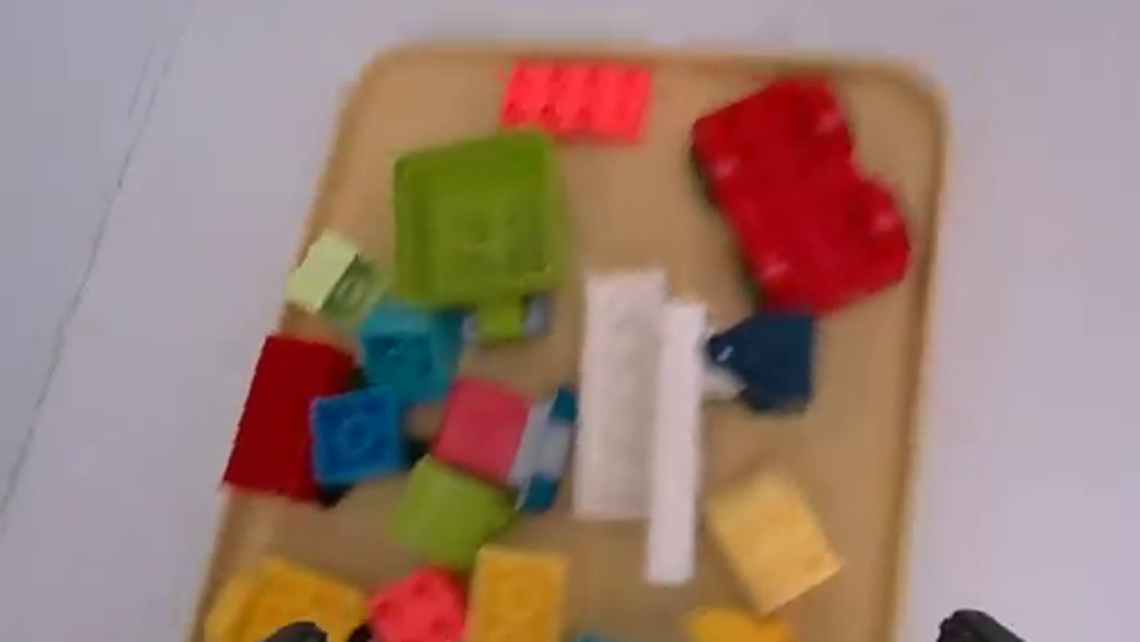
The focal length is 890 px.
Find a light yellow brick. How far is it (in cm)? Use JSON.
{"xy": [771, 543], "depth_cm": 31.1}
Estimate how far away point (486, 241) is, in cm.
36.0
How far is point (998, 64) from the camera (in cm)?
37.3
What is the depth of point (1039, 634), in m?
0.302
